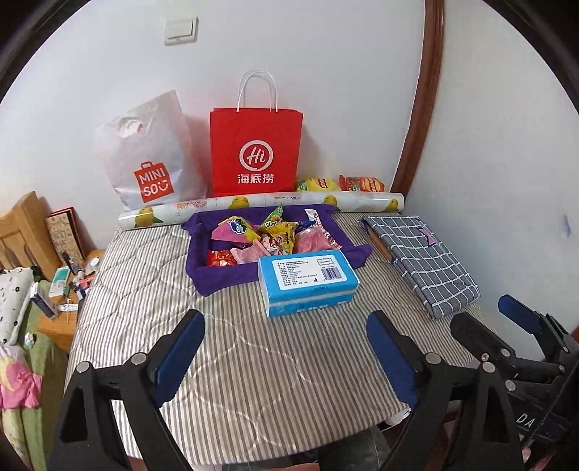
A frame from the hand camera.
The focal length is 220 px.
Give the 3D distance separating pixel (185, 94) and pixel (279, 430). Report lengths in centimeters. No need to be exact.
74 cm

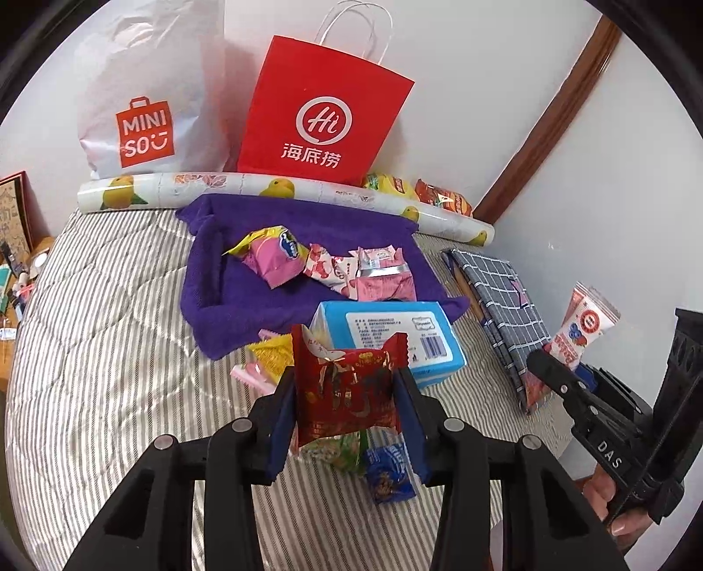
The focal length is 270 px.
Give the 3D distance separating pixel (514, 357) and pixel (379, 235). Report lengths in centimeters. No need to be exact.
30 cm

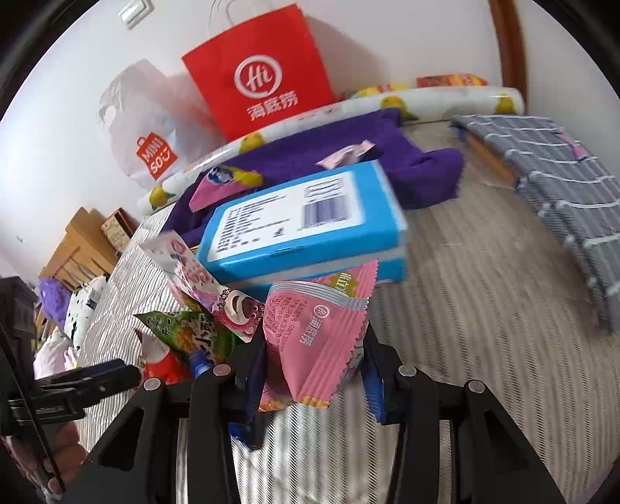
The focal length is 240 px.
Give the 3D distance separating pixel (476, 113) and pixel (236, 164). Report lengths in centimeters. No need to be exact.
45 cm

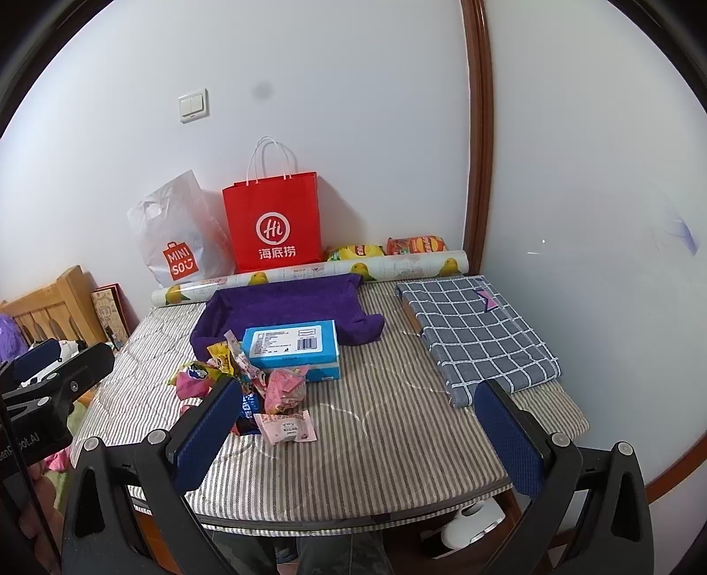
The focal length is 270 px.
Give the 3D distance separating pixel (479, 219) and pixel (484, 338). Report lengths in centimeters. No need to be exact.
46 cm

